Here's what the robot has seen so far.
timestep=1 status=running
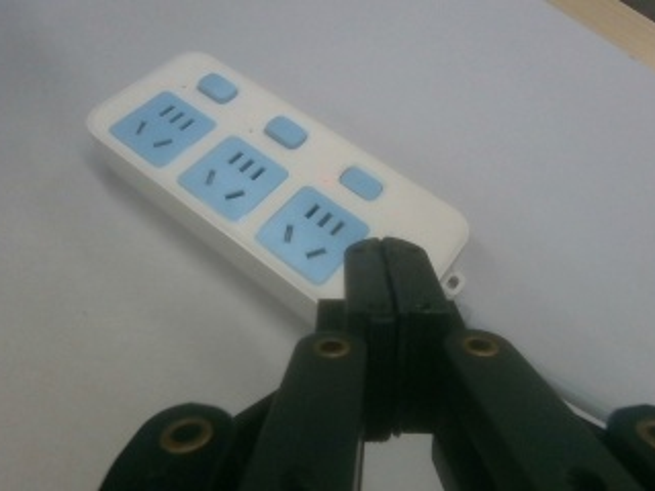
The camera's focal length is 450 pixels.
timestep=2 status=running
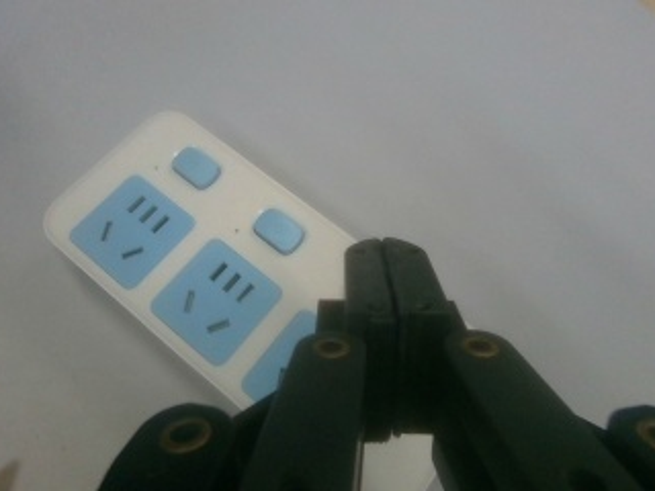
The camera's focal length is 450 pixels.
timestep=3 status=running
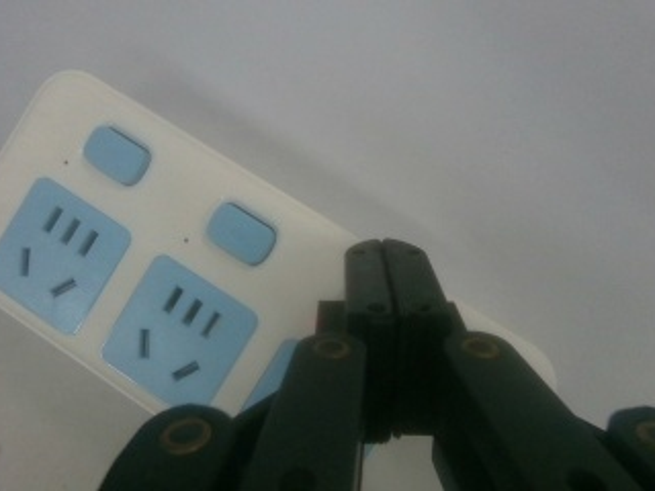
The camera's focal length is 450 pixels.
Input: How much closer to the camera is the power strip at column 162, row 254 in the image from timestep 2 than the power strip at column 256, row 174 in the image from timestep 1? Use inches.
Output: 1.0 inches.
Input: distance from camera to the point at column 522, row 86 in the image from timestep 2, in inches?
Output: 8.8 inches.
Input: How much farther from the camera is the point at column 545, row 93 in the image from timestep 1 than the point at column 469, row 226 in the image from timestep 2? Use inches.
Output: 2.8 inches.
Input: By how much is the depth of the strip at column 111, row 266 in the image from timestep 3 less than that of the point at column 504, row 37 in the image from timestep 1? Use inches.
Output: 6.6 inches.
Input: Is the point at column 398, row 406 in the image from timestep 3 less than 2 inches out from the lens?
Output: No.
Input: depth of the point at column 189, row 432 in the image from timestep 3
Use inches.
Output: 2.3 inches.
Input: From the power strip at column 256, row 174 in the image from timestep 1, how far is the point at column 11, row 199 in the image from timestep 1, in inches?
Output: 4.6 inches.
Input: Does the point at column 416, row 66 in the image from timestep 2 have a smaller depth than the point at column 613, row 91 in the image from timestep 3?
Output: No.
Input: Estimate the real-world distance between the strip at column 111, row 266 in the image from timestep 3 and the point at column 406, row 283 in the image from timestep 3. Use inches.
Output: 3.3 inches.
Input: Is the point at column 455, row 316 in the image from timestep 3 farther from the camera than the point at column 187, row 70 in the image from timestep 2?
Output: No.
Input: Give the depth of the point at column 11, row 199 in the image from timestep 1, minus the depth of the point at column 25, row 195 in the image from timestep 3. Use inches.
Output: 3.1 inches.
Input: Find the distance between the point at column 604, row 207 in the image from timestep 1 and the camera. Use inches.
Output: 9.0 inches.
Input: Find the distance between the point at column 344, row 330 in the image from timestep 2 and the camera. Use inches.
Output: 3.3 inches.
